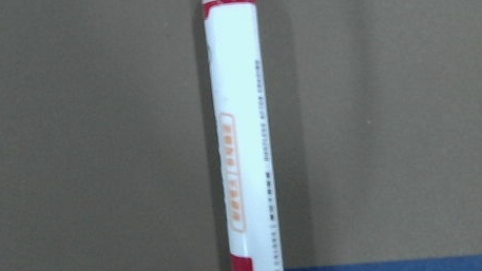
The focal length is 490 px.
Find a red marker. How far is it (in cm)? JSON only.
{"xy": [247, 190], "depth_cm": 13.7}
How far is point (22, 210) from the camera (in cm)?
15.3
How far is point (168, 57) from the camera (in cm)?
15.2
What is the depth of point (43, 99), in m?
0.15
